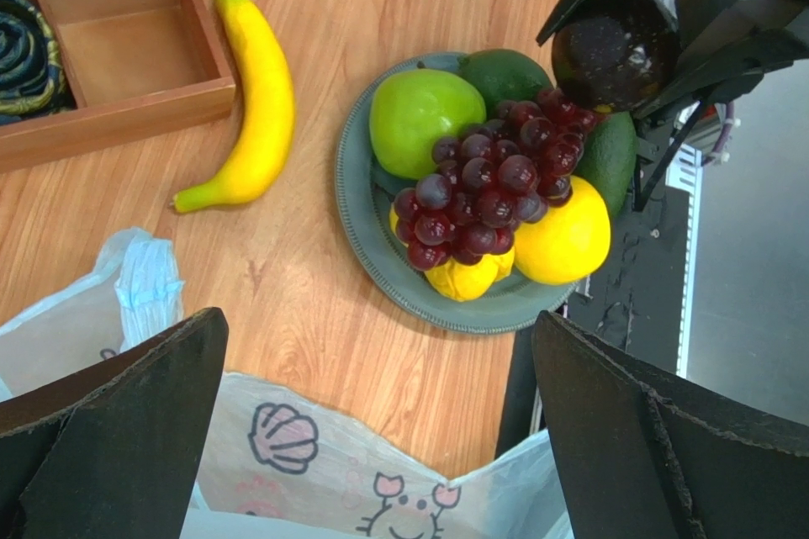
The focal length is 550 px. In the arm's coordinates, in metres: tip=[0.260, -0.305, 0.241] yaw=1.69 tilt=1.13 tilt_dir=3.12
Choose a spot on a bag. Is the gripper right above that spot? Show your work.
Bag: at (47, 327)
Where the gripper would land: (282, 362)
Gap right in the image ≈ -0.134 m
Gap up in the image ≈ 0.014 m
Image right, in the arm's axes = (cos(yaw), sin(yaw)) = (cos(1.69), sin(1.69)) = (-0.119, 0.993)
Image up, in the arm's axes = (-sin(yaw), cos(yaw)) = (-0.993, -0.119)
Move = gap right × image right + gap up × image up = -0.134 × (-0.119, 0.993) + 0.014 × (-0.993, -0.119) = (0.002, -0.135) m
Goal = tip + move = (0.260, -0.305) + (0.002, -0.135) = (0.262, -0.440) m
Length of the move = √(0.002² + (-0.135)²) = 0.135 m
Lined up (within 0.02 m)? 0.135 ≥ 0.02, so no
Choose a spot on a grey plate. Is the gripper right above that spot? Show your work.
Grey plate: at (518, 298)
Where the gripper would land: (282, 362)
Gap right in the image ≈ 0.171 m
Gap up in the image ≈ 0.051 m
Image right, in the arm's axes = (cos(yaw), sin(yaw)) = (cos(1.69), sin(1.69)) = (-0.119, 0.993)
Image up, in the arm's axes = (-sin(yaw), cos(yaw)) = (-0.993, -0.119)
Move = gap right × image right + gap up × image up = 0.171 × (-0.119, 0.993) + 0.051 × (-0.993, -0.119) = (-0.071, 0.164) m
Goal = tip + move = (0.260, -0.305) + (-0.071, 0.164) = (0.189, -0.141) m
Length of the move = √((-0.071)² + 0.164²) = 0.179 m
Lined up (within 0.02 m)? 0.179 ≥ 0.02, so no
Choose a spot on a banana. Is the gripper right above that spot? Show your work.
Banana: at (252, 167)
Where the gripper would land: (282, 362)
Gap right in the image ≈ -0.030 m
Gap up in the image ≈ 0.121 m
Image right, in the arm's axes = (cos(yaw), sin(yaw)) = (cos(1.69), sin(1.69)) = (-0.119, 0.993)
Image up, in the arm's axes = (-sin(yaw), cos(yaw)) = (-0.993, -0.119)
Move = gap right × image right + gap up × image up = -0.030 × (-0.119, 0.993) + 0.121 × (-0.993, -0.119) = (-0.117, -0.044) m
Goal = tip + move = (0.260, -0.305) + (-0.117, -0.044) = (0.143, -0.349) m
Length of the move = √((-0.117)² + (-0.044)²) = 0.125 m
Lined up (within 0.02 m)? 0.125 ≥ 0.02, so no
